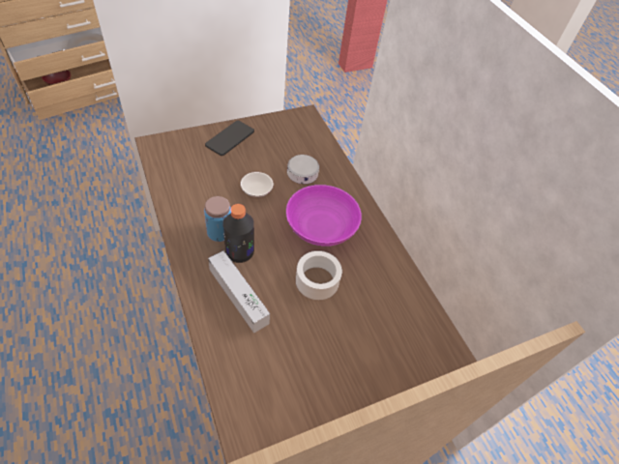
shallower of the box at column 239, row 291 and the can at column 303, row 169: the box
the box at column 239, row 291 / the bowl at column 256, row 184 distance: 35.9 cm
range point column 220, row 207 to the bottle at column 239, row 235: 9.3 cm
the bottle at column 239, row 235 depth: 102.2 cm
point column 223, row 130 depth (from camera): 137.2 cm
